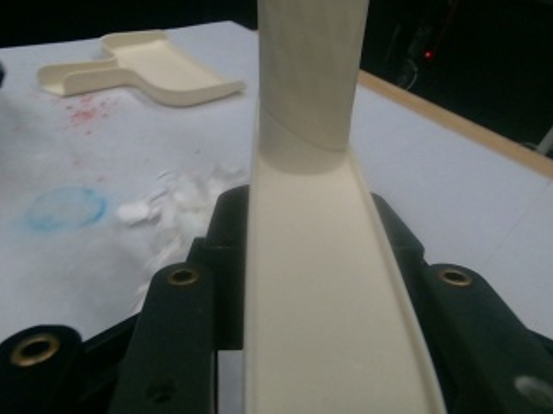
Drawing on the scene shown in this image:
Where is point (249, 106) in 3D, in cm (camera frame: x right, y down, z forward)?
(-2.9, -11.0, 40.7)

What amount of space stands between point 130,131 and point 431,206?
0.272m

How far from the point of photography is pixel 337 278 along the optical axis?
7.5cm

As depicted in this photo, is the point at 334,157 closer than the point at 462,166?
Yes

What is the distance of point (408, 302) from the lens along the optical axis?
6.9 cm

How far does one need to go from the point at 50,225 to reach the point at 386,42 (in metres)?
1.673

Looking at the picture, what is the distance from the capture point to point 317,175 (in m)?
0.097

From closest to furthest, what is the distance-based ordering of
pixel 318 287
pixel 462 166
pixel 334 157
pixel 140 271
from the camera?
pixel 318 287
pixel 334 157
pixel 140 271
pixel 462 166

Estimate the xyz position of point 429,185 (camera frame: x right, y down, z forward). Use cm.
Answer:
(13.9, -2.0, 34.5)

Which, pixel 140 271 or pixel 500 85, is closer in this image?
pixel 140 271

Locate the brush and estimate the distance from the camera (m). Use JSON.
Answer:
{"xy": [317, 259], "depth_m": 0.079}

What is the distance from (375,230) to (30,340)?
0.225 feet

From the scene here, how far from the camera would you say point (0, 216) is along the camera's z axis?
0.239 m

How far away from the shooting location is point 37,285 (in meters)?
0.206

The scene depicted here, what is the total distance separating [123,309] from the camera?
20.4cm

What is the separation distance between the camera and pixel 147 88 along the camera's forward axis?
15.01 inches

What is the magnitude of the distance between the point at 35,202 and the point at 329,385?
0.262 metres

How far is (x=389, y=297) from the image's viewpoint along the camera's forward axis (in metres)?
0.071
